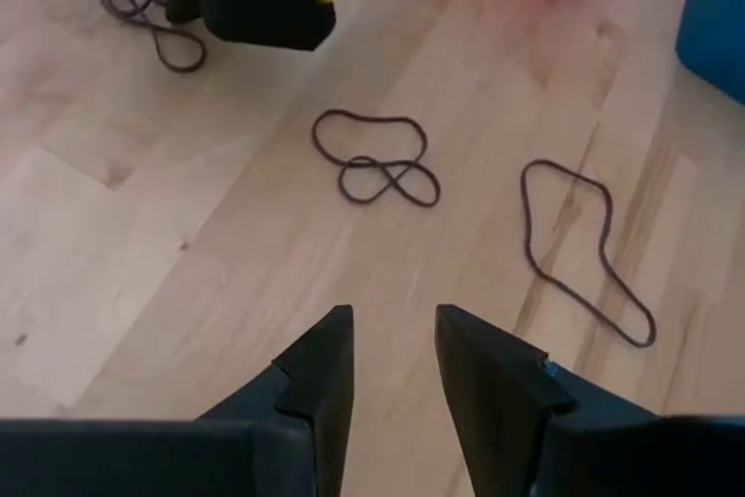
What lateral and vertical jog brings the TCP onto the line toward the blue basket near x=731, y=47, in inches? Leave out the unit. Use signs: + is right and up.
(11.1, 3.4)
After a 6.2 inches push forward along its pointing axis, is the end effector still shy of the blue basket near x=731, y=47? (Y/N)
Y.
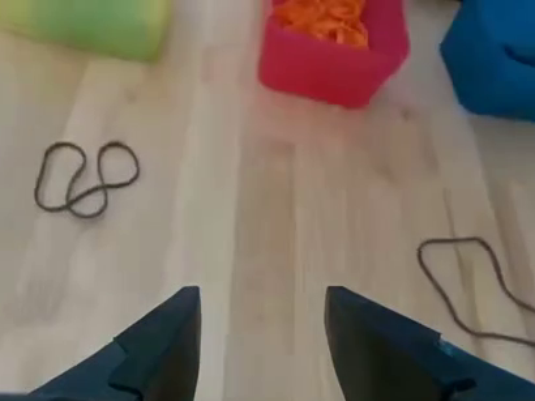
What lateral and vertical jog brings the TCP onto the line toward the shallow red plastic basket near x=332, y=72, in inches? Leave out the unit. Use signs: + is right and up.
(3.2, 2.6)
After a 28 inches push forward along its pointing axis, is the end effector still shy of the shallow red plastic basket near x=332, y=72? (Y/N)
N.
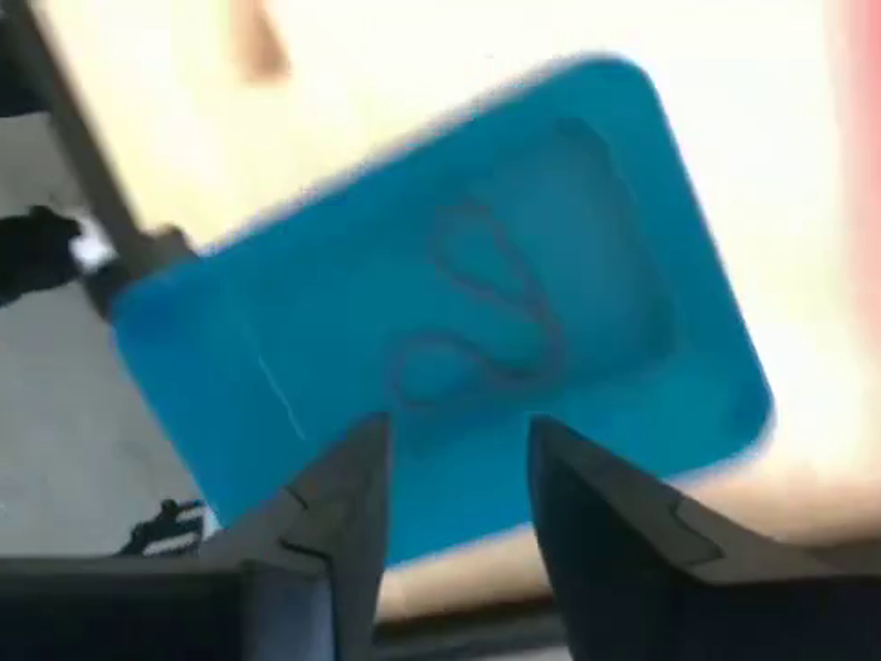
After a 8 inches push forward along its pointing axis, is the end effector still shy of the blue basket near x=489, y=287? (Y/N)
N.
